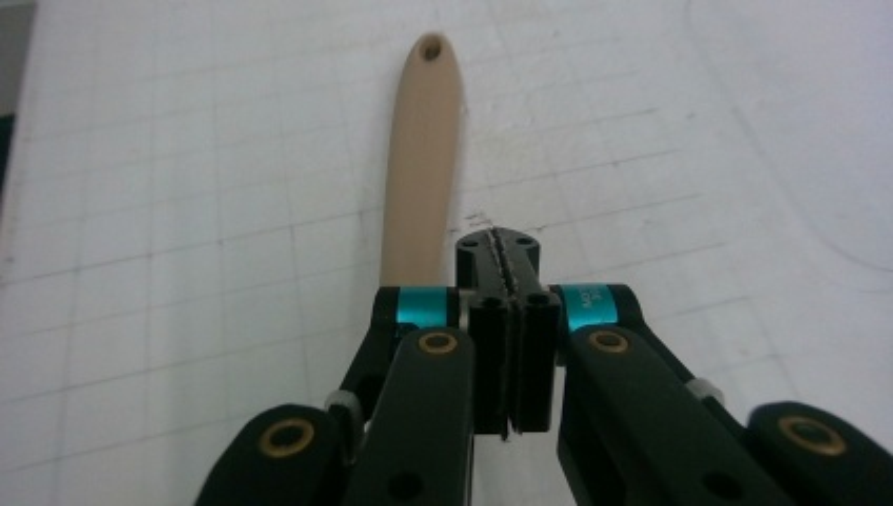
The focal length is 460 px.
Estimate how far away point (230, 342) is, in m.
0.14
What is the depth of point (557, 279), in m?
0.15
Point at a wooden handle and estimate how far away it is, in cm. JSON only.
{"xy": [428, 91], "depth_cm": 16.7}
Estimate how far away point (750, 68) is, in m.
0.19
